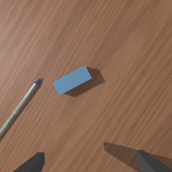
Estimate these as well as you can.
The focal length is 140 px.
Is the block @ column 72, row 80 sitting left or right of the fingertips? left
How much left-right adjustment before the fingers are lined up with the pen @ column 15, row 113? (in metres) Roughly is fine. 0.12 metres left
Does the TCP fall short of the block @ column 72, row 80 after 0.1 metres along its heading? no
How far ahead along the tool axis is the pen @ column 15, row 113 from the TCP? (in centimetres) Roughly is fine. about 7 centimetres
